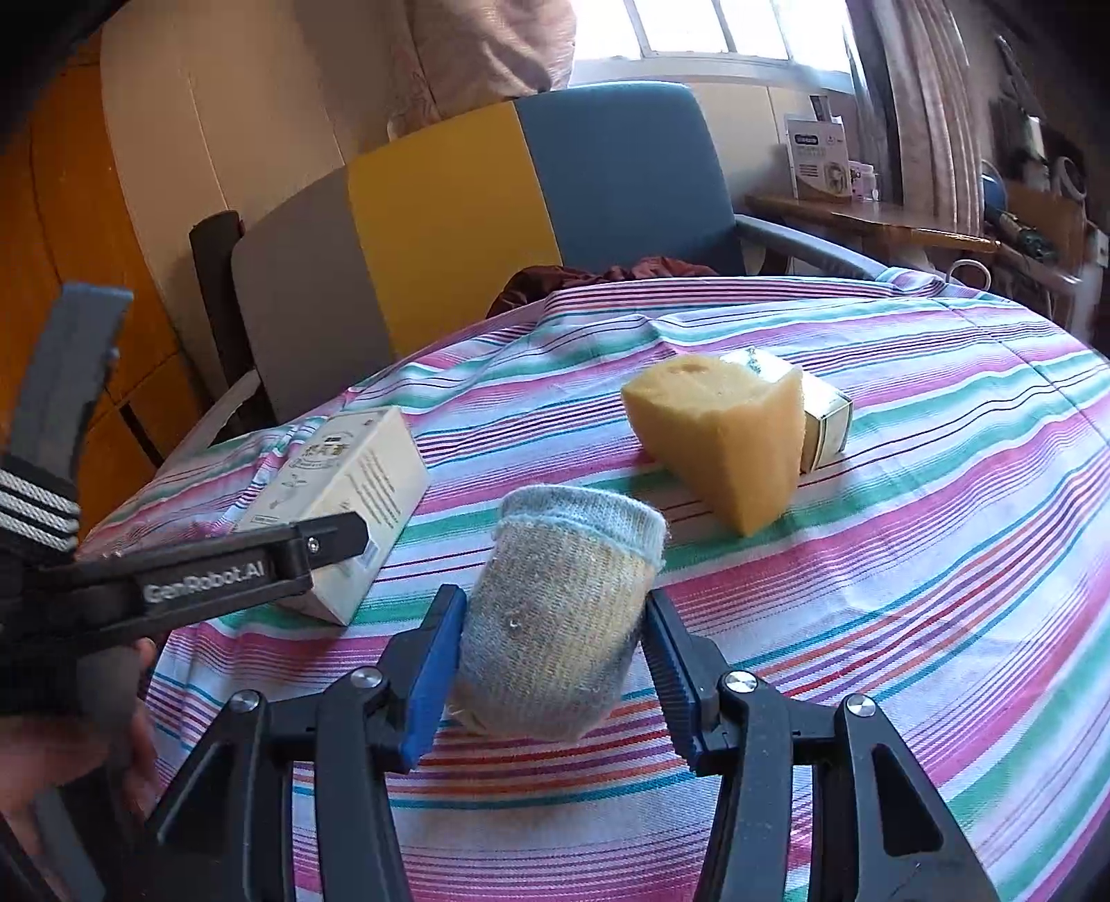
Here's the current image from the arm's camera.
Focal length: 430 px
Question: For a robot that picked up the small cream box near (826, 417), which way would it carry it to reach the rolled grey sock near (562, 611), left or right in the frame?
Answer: left

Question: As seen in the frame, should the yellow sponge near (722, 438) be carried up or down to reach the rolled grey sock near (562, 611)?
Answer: down

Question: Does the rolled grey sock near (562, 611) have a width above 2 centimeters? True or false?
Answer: true

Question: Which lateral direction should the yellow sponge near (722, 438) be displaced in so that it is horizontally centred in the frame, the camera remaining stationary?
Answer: left

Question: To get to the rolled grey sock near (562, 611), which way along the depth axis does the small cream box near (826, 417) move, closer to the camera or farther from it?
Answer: closer

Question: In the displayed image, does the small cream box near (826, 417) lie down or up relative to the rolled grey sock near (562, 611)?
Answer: up

